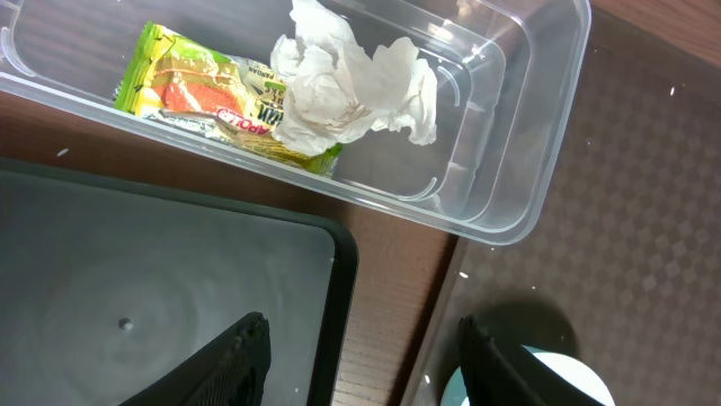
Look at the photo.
Question: need to line up on the tissue near <356, 94>, how much each way
Measure in inches. Answer in JSON. Count right and up as positive.
Answer: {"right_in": -0.1, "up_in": 1.5}

Question: Moving forward 3.1 in along where it's aimed, does the hand stay short of the tissue near <356, 94>? Answer in JSON.
Answer: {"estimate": true}

